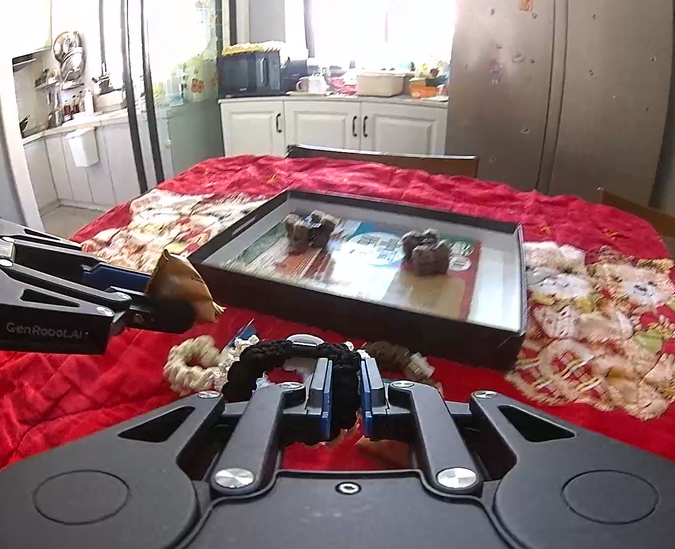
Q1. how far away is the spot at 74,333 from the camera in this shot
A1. 0.12 meters

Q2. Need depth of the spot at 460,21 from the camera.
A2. 1.12 meters

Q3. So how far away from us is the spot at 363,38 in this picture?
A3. 2.00 meters

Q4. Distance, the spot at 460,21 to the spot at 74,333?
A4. 1.49 meters

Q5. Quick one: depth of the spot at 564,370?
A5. 0.27 meters

